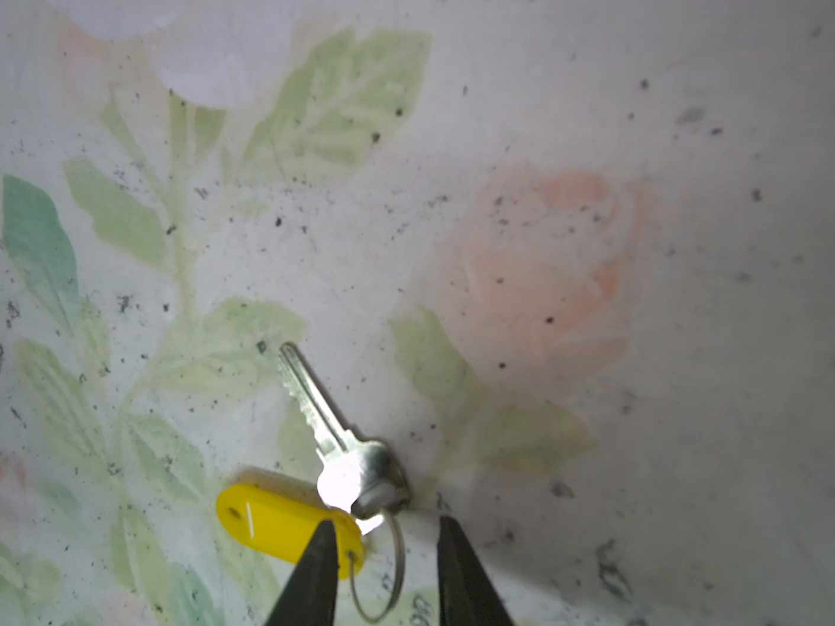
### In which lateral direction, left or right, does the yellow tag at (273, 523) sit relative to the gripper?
left

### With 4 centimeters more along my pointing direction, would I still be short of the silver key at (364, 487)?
no

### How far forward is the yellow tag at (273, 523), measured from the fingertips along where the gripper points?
about 1.7 centimeters

